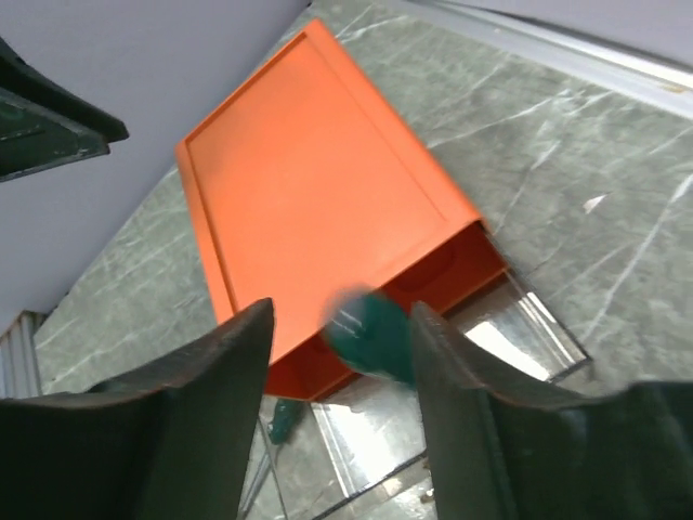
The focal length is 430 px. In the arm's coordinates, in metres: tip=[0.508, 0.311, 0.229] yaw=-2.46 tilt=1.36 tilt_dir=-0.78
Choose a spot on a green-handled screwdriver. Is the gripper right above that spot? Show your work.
Green-handled screwdriver: pixel (371, 334)
Going straight down, the gripper lands at: (485, 393)
Gap right in the image ≈ -0.024 m
Gap up in the image ≈ 0.013 m
Image right, in the arm's axes = (cos(yaw), sin(yaw)) = (cos(-2.46), sin(-2.46)) = (-0.777, -0.630)
Image up, in the arm's axes = (-sin(yaw), cos(yaw)) = (0.630, -0.777)
Move = gap right * image right + gap up * image up = -0.024 * (-0.777, -0.630) + 0.013 * (0.630, -0.777) = (0.027, 0.005) m
New position = tip + move = (0.508, 0.311) + (0.027, 0.005) = (0.535, 0.316) m
Distance to move = sqrt(0.027^2 + 0.005^2) = 0.027 m
Lined up (within 0.02 m)? 0.027 >= 0.02, so no
